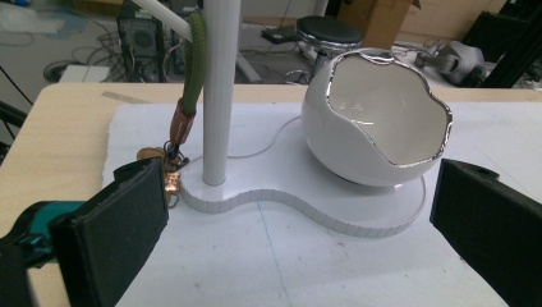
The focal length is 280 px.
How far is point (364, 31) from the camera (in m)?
2.107
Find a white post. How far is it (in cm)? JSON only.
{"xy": [226, 27], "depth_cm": 15.5}
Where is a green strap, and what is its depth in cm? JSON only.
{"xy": [196, 47], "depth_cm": 15.9}
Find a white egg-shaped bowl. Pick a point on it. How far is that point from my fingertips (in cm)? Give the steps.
Where the fingertips would meet: at (294, 171), depth ≈ 11.4 cm
White egg-shaped bowl: at (377, 120), depth ≈ 30.1 cm
Ahead = object depth − fingertip depth = 30.1 − 11.4 = 18.7 cm
Right of the fingertips ≈ 10.6 cm
Down from the fingertips ≈ -4.3 cm
Straight-line distance = √(ahead² + right² + down²) = √(18.7² + 10.6² + (-4.3)²) = 21.9 cm
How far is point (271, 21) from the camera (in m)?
2.022
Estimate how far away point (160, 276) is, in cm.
19.2
